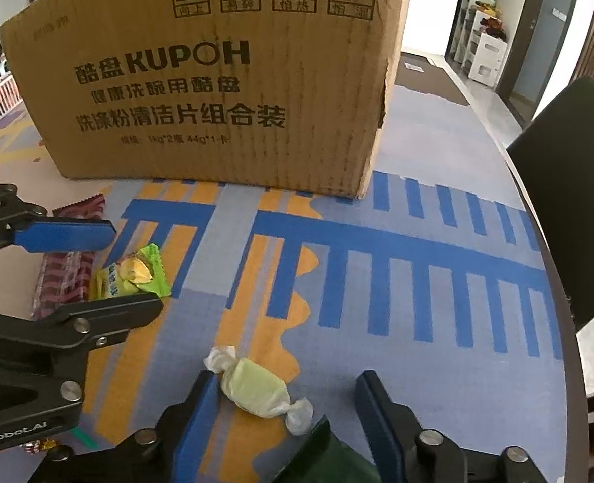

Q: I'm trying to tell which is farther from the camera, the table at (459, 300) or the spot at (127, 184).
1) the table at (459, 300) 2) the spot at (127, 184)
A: 2
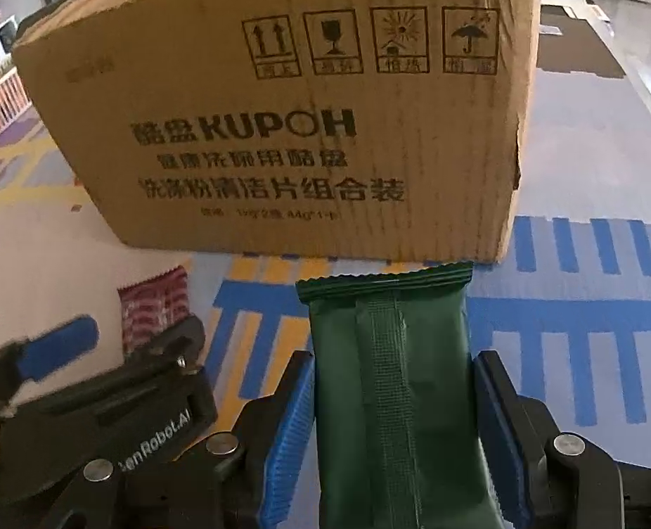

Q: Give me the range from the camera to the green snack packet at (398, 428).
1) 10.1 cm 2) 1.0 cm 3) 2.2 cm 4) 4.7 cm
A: 1
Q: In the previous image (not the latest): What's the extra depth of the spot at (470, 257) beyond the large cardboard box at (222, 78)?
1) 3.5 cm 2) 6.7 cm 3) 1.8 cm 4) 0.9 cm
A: 1
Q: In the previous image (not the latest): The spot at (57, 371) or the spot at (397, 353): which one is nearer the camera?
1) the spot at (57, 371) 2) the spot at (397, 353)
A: 1
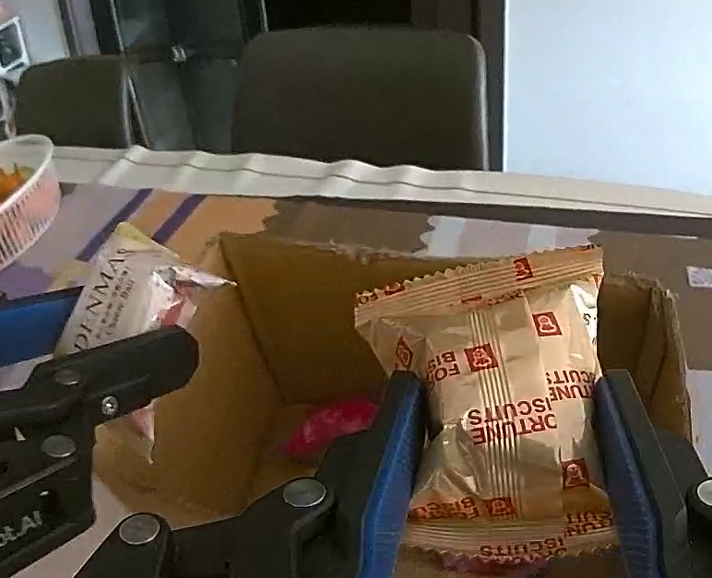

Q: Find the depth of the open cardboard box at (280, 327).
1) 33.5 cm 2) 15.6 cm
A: 1
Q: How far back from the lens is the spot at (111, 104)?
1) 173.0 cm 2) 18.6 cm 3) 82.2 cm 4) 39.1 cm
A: 3
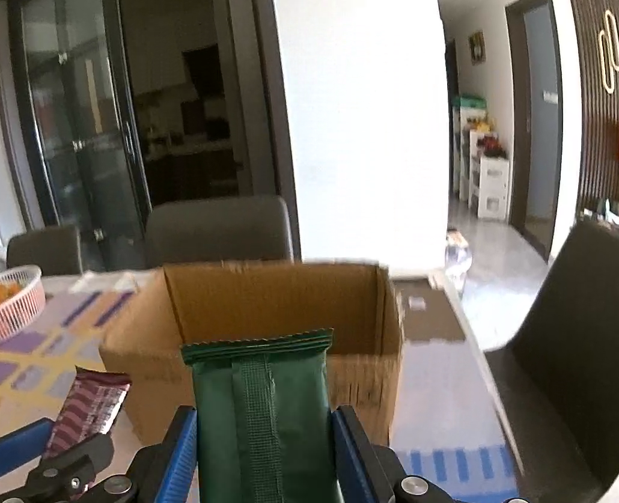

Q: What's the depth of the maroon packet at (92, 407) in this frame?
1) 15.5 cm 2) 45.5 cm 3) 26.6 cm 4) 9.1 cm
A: 1
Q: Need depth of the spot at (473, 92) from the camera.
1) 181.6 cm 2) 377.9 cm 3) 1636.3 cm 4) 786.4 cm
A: 2
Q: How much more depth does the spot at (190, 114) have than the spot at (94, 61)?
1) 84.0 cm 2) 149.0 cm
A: 2
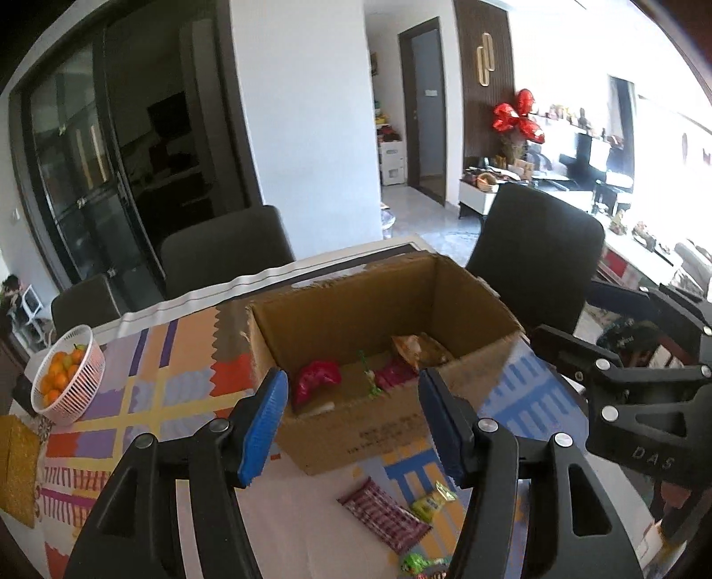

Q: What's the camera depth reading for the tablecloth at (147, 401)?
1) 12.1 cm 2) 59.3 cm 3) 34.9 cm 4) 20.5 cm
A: 3
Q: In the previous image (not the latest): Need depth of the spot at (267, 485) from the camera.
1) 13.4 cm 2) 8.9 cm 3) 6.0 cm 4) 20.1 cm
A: 2
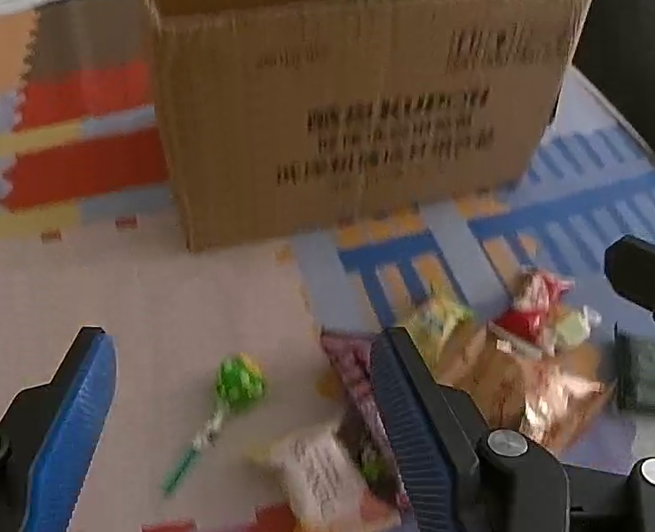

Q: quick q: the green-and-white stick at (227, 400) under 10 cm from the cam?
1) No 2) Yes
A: 1
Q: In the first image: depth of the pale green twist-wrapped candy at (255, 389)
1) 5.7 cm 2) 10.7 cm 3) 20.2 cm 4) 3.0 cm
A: 2
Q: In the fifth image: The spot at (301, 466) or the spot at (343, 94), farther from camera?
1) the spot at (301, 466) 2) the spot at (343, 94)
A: 2
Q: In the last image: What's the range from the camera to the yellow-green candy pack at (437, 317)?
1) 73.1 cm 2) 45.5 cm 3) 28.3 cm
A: 3
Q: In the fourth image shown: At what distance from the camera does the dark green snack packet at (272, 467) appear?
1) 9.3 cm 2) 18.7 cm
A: 1
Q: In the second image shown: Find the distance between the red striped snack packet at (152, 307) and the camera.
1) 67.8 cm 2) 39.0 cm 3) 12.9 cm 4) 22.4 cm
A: 4
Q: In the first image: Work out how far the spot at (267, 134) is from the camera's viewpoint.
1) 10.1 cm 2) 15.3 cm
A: 2
